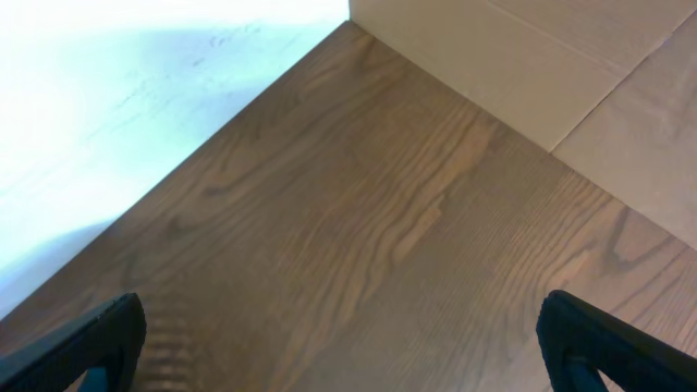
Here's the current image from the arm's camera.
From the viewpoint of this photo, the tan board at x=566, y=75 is 16 in away.
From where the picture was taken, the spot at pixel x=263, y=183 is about 21 in away.
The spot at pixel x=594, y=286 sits 18 in from the camera.
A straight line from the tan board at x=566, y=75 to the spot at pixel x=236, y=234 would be 19 in long.
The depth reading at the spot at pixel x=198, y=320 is 19 in.
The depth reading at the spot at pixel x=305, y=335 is 18 in.
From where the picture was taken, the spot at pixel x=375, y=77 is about 23 in away.
